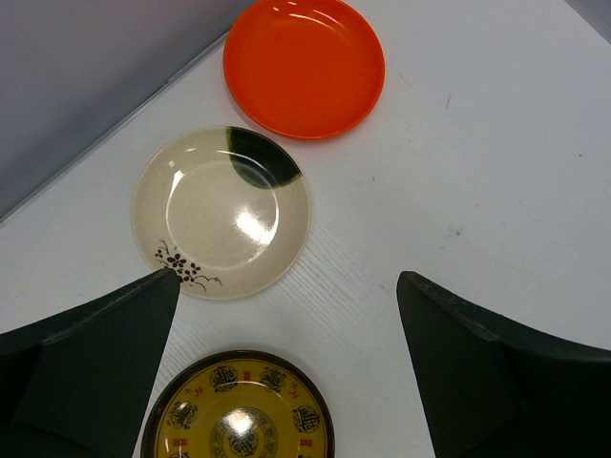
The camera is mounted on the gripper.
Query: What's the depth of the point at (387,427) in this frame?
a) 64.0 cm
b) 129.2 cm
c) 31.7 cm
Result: c
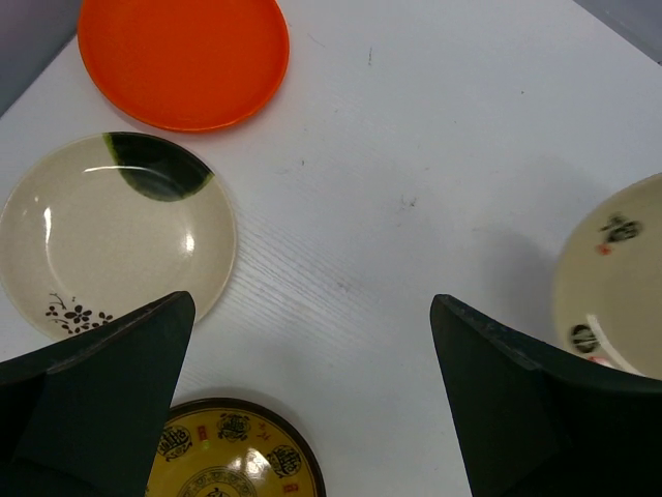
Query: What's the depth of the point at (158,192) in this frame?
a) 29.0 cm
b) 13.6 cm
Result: a
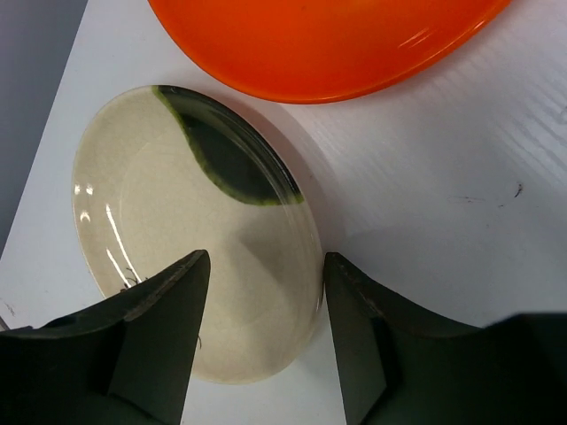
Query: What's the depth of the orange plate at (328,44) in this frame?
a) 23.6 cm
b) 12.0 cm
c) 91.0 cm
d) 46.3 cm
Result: b
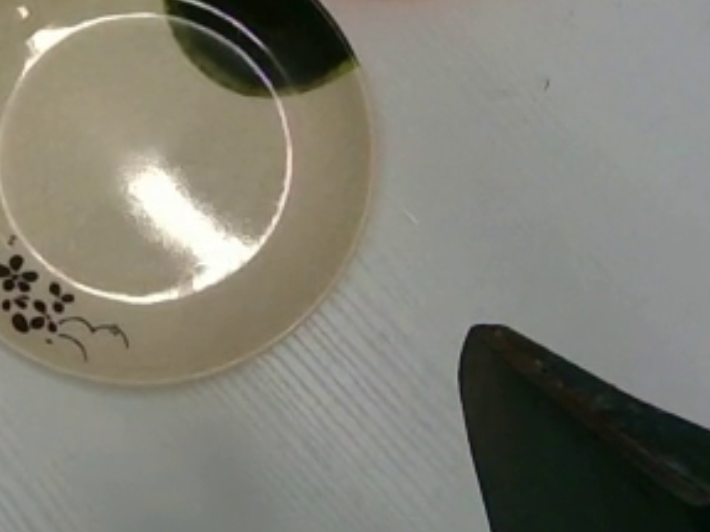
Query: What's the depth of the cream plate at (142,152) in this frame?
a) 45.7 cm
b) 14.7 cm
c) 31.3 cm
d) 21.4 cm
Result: c
